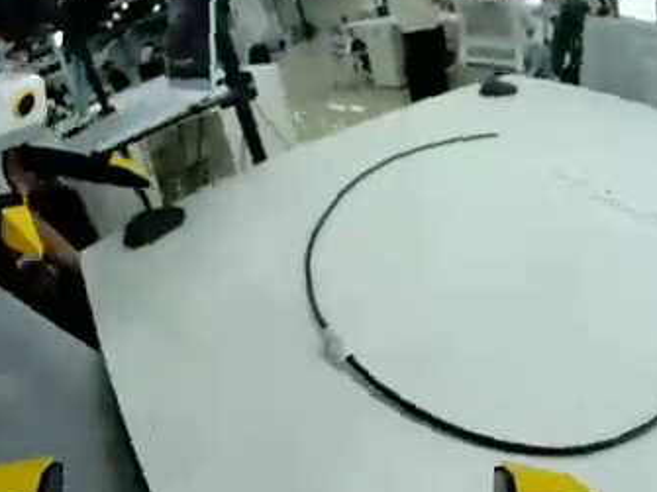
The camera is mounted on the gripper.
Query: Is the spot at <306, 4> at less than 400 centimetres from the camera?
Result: no
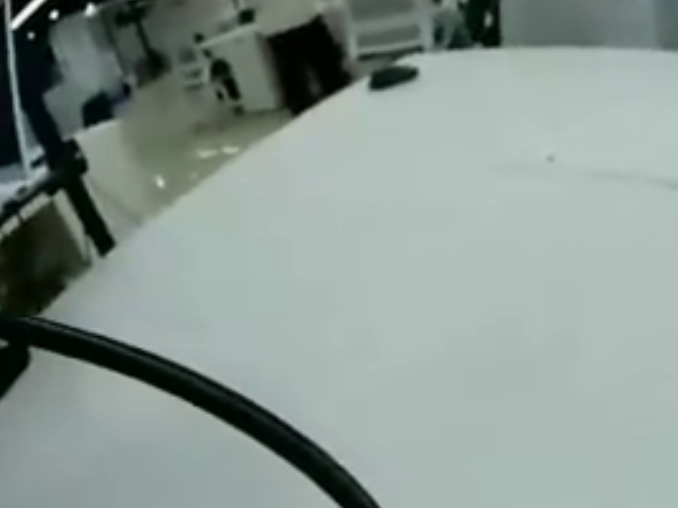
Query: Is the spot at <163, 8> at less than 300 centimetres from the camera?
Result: no
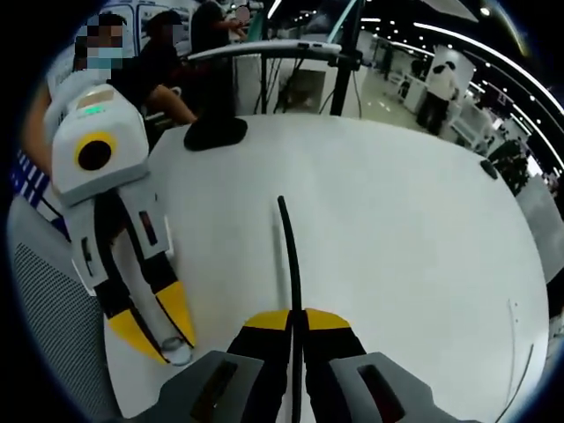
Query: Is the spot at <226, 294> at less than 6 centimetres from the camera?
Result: no
